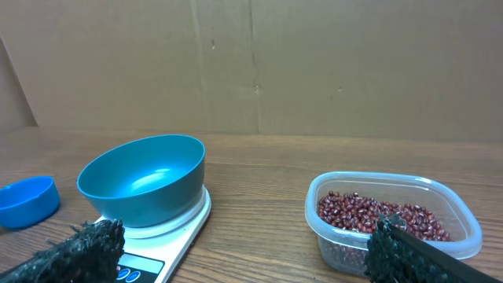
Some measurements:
Prompt: Suppose I mirror this picture across its horizontal axis. Would the white scale at (x=161, y=248) then appear on the right or left?
Response: Left

Prompt: Swinging the camera to the left, is the white scale at (x=161, y=248) lost from view later or earlier than the middle of the current shot?
Response: Later

